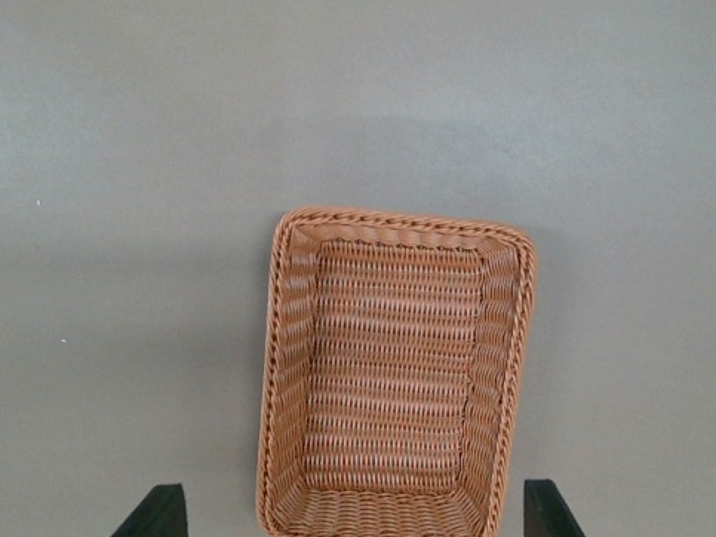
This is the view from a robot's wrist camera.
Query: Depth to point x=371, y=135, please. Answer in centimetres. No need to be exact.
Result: 57 cm
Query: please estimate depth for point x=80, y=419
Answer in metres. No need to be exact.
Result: 0.63 m
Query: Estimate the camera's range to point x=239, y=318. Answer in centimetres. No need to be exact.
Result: 61 cm
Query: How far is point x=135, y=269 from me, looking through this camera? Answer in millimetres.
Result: 606 mm
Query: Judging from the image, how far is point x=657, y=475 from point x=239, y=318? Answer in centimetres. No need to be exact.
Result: 49 cm
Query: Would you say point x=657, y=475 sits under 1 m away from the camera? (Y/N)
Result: Y
